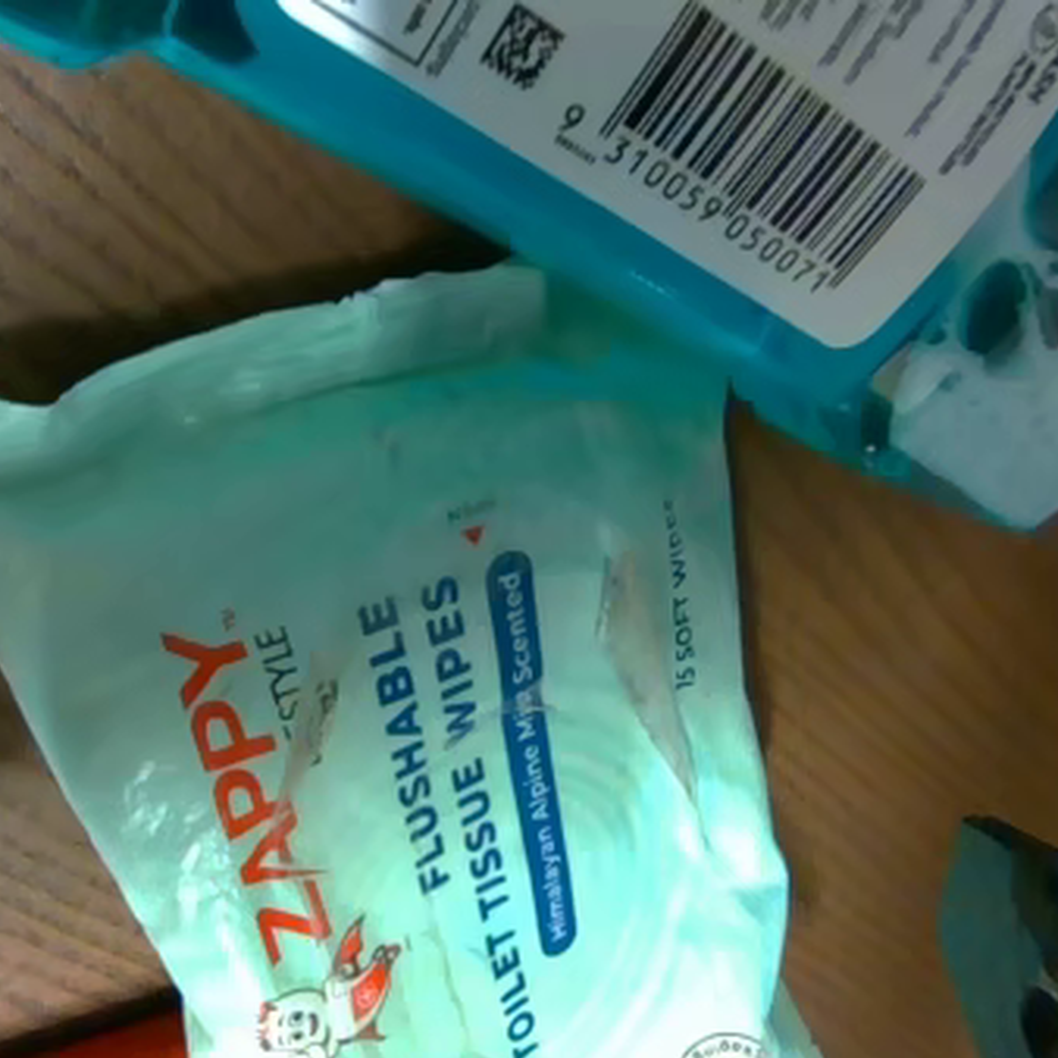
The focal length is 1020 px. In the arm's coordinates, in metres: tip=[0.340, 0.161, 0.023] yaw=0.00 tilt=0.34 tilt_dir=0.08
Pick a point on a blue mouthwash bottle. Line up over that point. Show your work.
Blue mouthwash bottle: pixel (978, 208)
Where the gripper would land: (385, 904)
Error right in the picture ≈ 0.045 m
Error up in the picture ≈ 0.064 m
Picture right, in the arm's axes = (cos(yaw), sin(yaw)) = (cos(0.00), sin(0.00)) = (1.000, 0.000)
Picture up, in the arm's axes = (-sin(yaw), cos(yaw)) = (0.000, 1.000)
Move = error right · picture right + error up · picture up = 0.045 · (1.000, 0.000) + 0.064 · (0.000, 1.000) = (0.045, 0.064) m
Target = tip + move = (0.340, 0.161) + (0.045, 0.064) = (0.385, 0.225) m
Distance to move = √(0.045² + 0.064²) = 0.078 m
Lined up already (within 0.02 m)? 0.078 ≥ 0.02, so no
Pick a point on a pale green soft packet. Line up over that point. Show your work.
Pale green soft packet: pixel (342, 568)
Where the gripper would land: (385, 904)
Error right in the picture ≈ -0.003 m
Error up in the picture ≈ 0.034 m
Picture right, in the arm's axes = (cos(yaw), sin(yaw)) = (cos(0.00), sin(0.00)) = (1.000, 0.000)
Picture up, in the arm's axes = (-sin(yaw), cos(yaw)) = (0.000, 1.000)
Move = error right · picture right + error up · picture up = -0.003 · (1.000, 0.000) + 0.034 · (0.000, 1.000) = (-0.003, 0.034) m
Target = tip + move = (0.340, 0.161) + (-0.003, 0.034) = (0.337, 0.195) m
Distance to move = √((-0.003)² + 0.034²) = 0.034 m
Lined up already (within 0.02 m)? 0.034 ≥ 0.02, so no
